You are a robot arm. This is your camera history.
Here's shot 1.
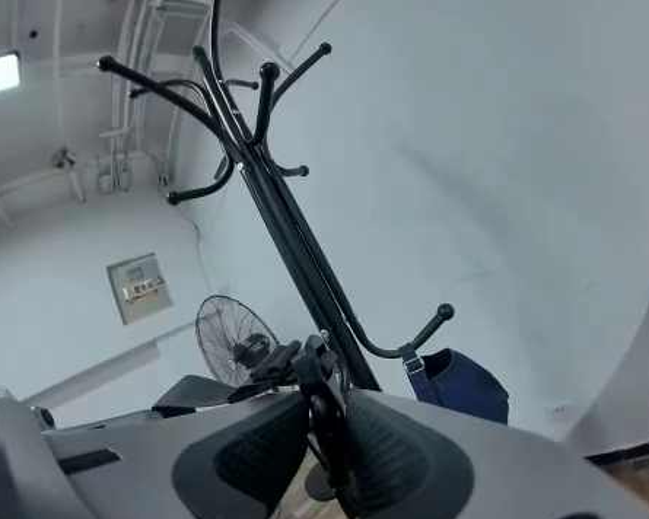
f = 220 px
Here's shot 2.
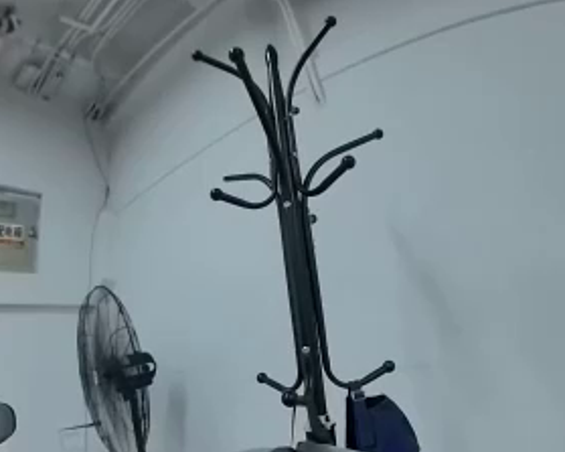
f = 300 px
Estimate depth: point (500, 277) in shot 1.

Measured from the camera, point (500, 277) in shot 1 is 584 millimeters away.

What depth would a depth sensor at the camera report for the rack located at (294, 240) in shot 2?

The camera sees the rack located at (294, 240) in shot 2 at a depth of 541 millimeters.

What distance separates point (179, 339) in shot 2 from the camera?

The range from the camera to point (179, 339) in shot 2 is 1490 millimeters.

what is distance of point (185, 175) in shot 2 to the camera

The camera depth at point (185, 175) in shot 2 is 1730 millimeters.

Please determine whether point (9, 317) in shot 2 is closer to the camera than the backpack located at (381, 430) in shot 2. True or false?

false

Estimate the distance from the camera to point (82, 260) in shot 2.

In camera coordinates, point (82, 260) in shot 2 has a depth of 1942 millimeters.

